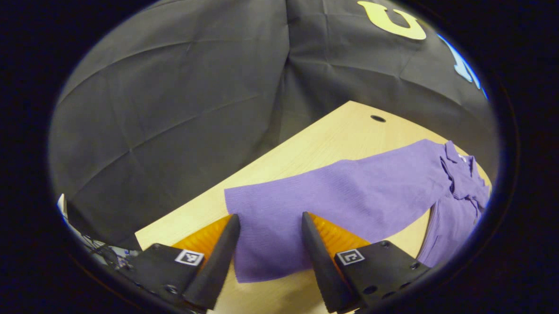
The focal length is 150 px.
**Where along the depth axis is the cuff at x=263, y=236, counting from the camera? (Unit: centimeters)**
13.3 centimeters

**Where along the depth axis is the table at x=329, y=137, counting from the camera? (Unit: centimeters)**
30.0 centimeters

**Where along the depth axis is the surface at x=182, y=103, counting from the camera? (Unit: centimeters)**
49.9 centimeters

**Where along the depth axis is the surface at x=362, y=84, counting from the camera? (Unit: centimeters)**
57.8 centimeters

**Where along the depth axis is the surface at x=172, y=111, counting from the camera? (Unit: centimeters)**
48.2 centimeters

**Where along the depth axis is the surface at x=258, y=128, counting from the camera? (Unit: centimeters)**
87.3 centimeters

